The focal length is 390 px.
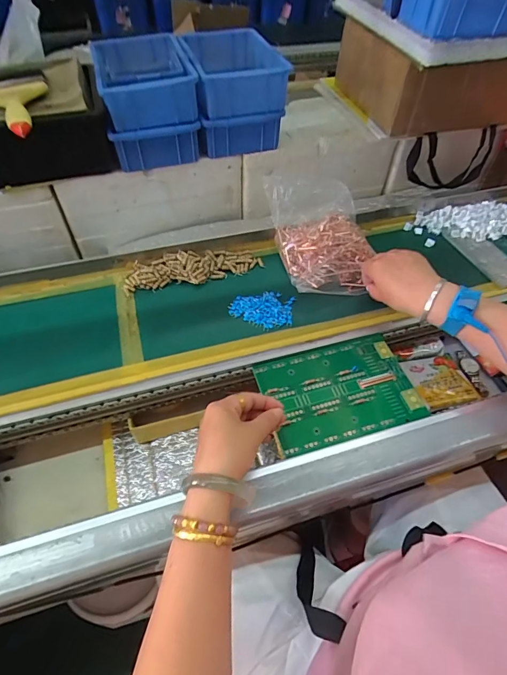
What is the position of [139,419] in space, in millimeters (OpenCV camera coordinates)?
(-145, 105, 495)

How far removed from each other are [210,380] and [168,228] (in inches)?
13.54

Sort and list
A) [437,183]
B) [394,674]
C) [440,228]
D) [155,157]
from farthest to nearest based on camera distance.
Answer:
[437,183] > [440,228] > [155,157] > [394,674]

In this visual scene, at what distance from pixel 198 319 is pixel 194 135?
27.8cm

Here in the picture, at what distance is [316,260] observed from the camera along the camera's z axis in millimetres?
556

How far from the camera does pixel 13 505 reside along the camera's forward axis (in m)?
0.479

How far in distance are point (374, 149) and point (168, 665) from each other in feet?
2.476

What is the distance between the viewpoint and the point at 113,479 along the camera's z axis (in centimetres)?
48.4

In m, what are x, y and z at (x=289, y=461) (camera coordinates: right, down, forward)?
(0.038, 0.131, 0.408)

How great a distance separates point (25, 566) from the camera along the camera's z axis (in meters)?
0.340

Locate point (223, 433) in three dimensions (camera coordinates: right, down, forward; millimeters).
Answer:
(-26, 86, 346)

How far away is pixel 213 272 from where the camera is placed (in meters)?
0.564

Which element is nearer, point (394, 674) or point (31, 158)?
point (394, 674)

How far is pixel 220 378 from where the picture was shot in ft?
1.568

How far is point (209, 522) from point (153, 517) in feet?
0.329

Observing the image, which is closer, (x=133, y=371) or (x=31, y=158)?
(x=133, y=371)

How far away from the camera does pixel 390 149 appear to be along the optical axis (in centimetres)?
69.1

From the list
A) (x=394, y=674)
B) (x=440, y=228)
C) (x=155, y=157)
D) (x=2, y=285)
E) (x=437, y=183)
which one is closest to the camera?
(x=394, y=674)

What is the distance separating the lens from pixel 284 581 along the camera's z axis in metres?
0.478

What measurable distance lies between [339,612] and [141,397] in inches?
11.99

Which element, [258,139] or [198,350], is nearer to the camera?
[198,350]

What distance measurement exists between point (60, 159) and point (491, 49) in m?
0.608

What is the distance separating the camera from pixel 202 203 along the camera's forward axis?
66.9cm
